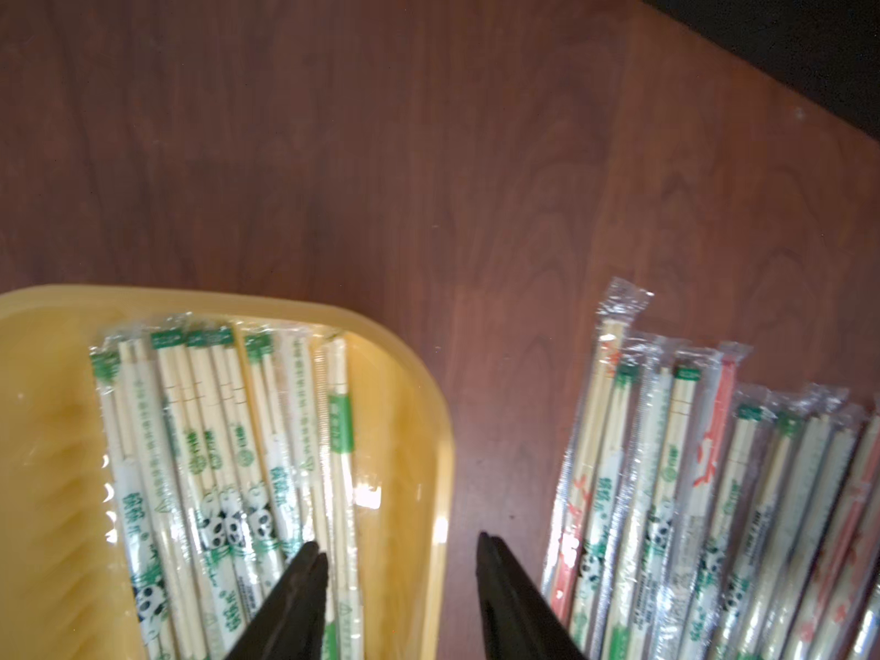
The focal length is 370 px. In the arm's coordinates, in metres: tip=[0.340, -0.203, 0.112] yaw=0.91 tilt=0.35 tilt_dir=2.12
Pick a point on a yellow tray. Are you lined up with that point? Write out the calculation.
Yellow tray: pixel (19, 572)
Going straight down, the gripper lands at: (387, 420)
Error right in the picture ≈ -0.148 m
Error up in the picture ≈ -0.046 m
Picture right, in the arm's axes = (cos(yaw), sin(yaw)) = (cos(0.91), sin(0.91)) = (0.614, 0.790)
Picture up, in the arm's axes = (-sin(yaw), cos(yaw)) = (-0.790, 0.614)
Move = error right · picture right + error up · picture up = -0.148 · (0.614, 0.790) + (-0.046) · (-0.790, 0.614) = (-0.055, -0.145) m
Target = tip + move = (0.340, -0.203) + (-0.055, -0.145) = (0.285, -0.348) m
Distance to move = √((-0.055)² + (-0.145)²) = 0.155 m
Lined up (within 0.02 m)? 0.155 ≥ 0.02, so no
